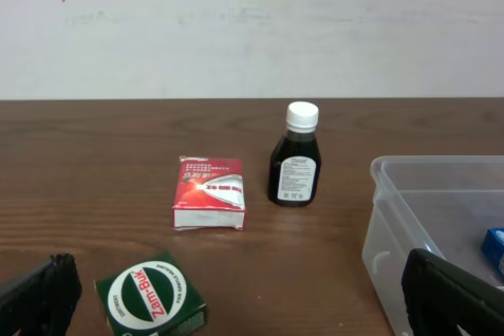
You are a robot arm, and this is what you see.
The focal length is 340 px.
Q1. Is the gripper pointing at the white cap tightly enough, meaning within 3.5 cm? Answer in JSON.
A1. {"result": false}

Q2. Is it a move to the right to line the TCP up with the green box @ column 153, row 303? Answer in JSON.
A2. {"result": false}

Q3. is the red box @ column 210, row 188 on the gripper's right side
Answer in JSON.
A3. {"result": false}

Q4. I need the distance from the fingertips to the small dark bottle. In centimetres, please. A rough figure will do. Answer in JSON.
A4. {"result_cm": 25}

